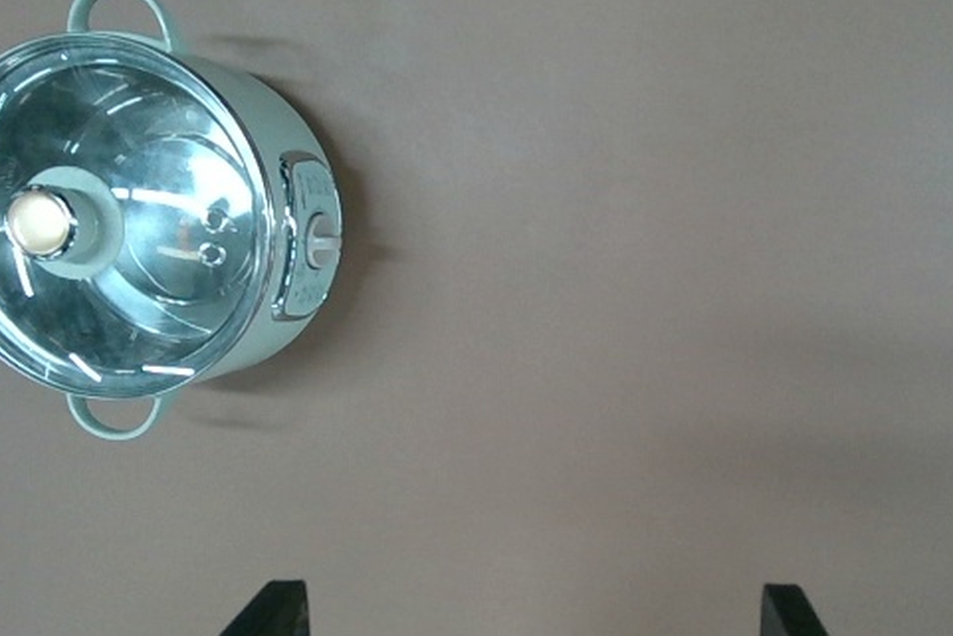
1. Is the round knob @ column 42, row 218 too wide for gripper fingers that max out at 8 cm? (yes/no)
No
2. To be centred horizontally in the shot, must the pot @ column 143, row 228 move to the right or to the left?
Right
